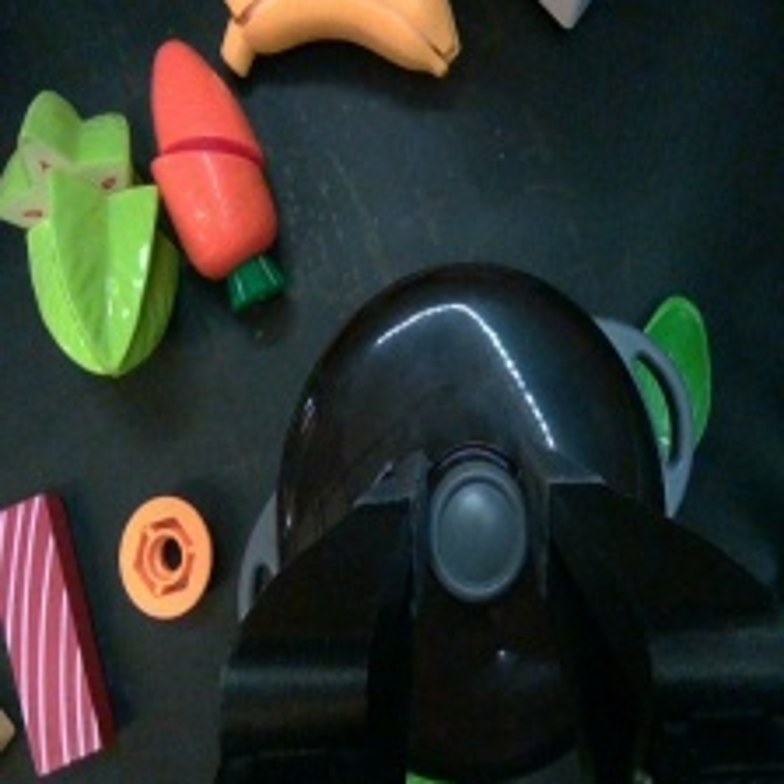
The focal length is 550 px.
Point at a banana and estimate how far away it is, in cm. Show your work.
Location: (400, 12)
Opposite edges: (229, 21), (453, 21)
Size in pixels = 453 - 229 = 224 px
True size ≈ 8.6 cm
Distance from the camera = focal length * true size / size in pixels = 550 * 8.6 / 224 = 21.1 cm
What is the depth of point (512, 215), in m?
0.219
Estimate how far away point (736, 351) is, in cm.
21.6
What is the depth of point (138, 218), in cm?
19.0
